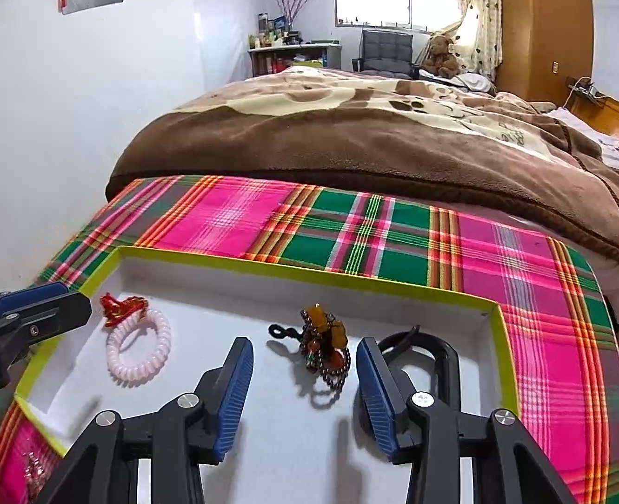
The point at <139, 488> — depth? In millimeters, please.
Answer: 91 mm.
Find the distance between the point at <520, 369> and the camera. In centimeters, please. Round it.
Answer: 14 cm.
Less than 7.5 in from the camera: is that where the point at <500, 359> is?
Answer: Yep.
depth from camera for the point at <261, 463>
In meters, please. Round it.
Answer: 0.11 m.
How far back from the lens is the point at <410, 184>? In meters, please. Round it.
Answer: 0.53 m.
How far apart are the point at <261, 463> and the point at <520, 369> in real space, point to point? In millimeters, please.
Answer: 167 mm.
